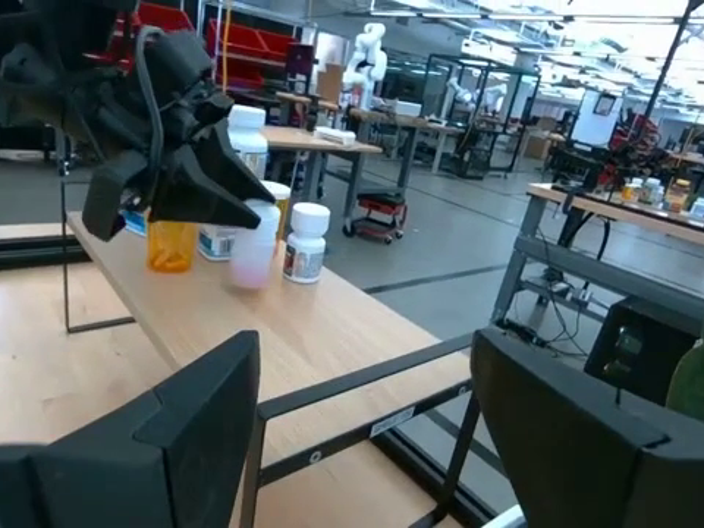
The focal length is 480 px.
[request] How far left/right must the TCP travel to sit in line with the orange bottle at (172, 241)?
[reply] The side-to-side move that centers the gripper on the orange bottle at (172, 241) is 0.134m left.
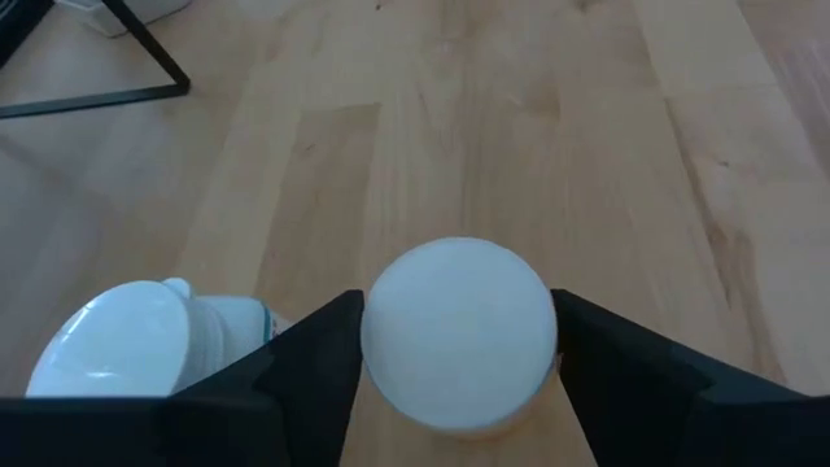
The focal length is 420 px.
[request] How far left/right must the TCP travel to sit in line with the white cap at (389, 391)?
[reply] The side-to-side move that centers the gripper on the white cap at (389, 391) is 0.016m left.
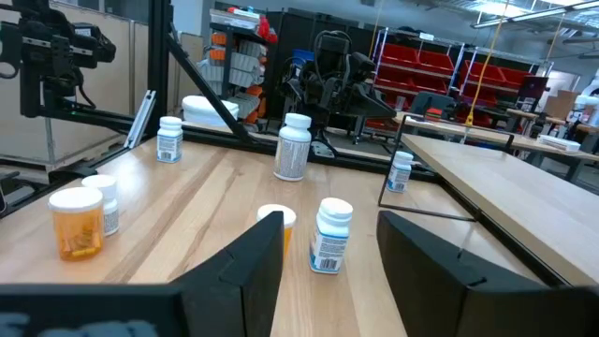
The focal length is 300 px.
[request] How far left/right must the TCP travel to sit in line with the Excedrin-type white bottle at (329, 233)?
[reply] The side-to-side move that centers the gripper on the Excedrin-type white bottle at (329, 233) is 0.023m right.
